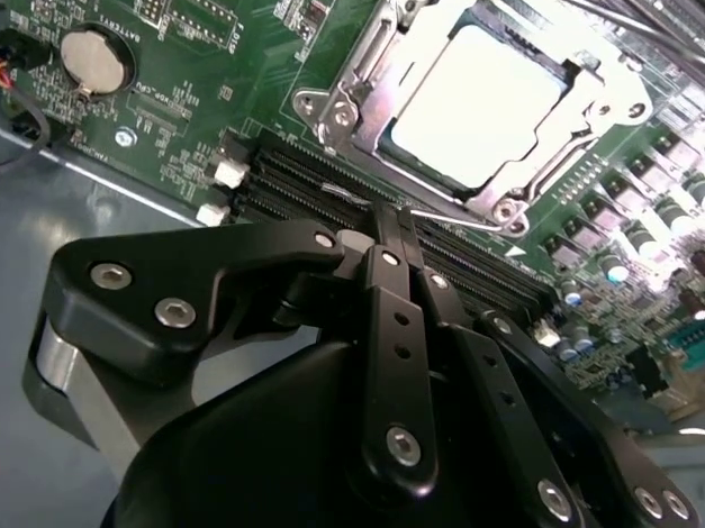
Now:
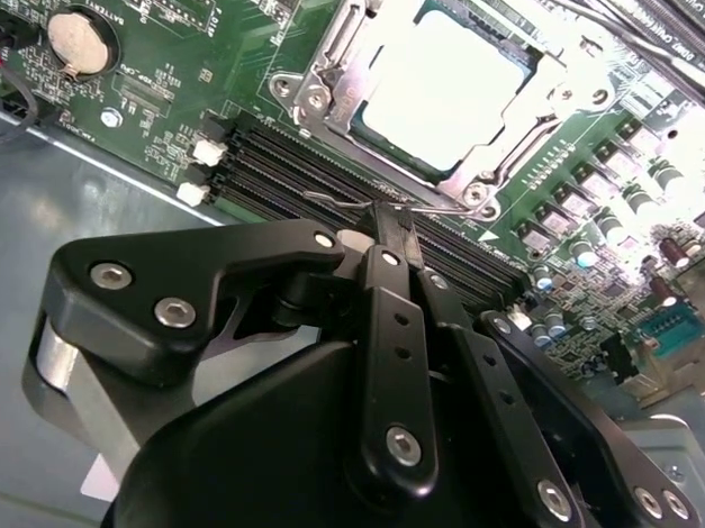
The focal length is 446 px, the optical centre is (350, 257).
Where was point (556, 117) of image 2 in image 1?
[591, 132]
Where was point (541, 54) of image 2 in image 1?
[578, 68]
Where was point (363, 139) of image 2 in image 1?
[391, 157]
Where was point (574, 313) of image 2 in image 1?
[599, 326]
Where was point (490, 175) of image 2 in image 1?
[521, 191]
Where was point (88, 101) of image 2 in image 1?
[101, 121]
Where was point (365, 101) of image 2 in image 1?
[395, 118]
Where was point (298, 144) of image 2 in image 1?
[322, 162]
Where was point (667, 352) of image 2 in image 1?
[696, 364]
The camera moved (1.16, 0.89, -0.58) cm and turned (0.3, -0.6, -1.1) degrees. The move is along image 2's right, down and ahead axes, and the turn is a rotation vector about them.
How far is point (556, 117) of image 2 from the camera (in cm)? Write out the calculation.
Match in image 1: (591, 132)
Lens distortion: small
Corrected for the turn = (591, 132) rotated by (-0.3, 0.6, 1.1) degrees = (599, 139)
Shift in x = 599 - 556 = 43 px
Pixels from centre = 599 - 350 = 249 px
Depth = (focal length * move right - pixels from centre * move ahead) / shift = (446 * 1.16 - 249 * (-0.58)) / 43 = (517.36 - (-144.42)) / 43 = 661.78 / 43 = 15.4 cm
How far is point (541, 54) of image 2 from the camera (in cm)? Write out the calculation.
Match in image 1: (578, 68)
Lens distortion: small
Corrected for the turn = (578, 68) rotated by (-0.3, 0.6, 1.1) degrees = (587, 74)
Shift in x = 587 - 541 = 46 px
Pixels from centre = 587 - 350 = 237 px
Depth = (focal length * move right - pixels from centre * move ahead) / shift = (446 * 1.16 - 237 * (-0.58)) / 46 = (517.36 - (-137.46)) / 46 = 654.82 / 46 = 14.2 cm
